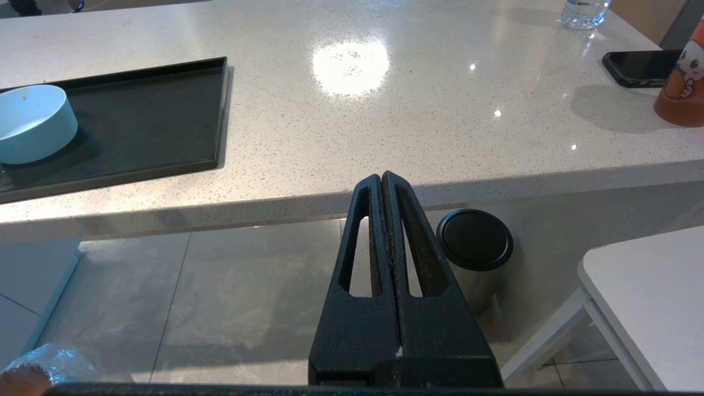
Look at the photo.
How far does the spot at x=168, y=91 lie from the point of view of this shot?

From the viewpoint of this photo, the spot at x=168, y=91 is 528 mm away.

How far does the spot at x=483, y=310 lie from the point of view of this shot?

From the viewpoint of this photo, the spot at x=483, y=310 is 1102 mm away.

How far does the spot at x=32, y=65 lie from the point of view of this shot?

From the viewpoint of this photo, the spot at x=32, y=65 is 615 mm away.

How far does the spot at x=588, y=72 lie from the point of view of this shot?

From the viewpoint of this photo, the spot at x=588, y=72 is 508 mm away.

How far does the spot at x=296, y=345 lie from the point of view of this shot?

From the viewpoint of this photo, the spot at x=296, y=345 is 1085 mm away.

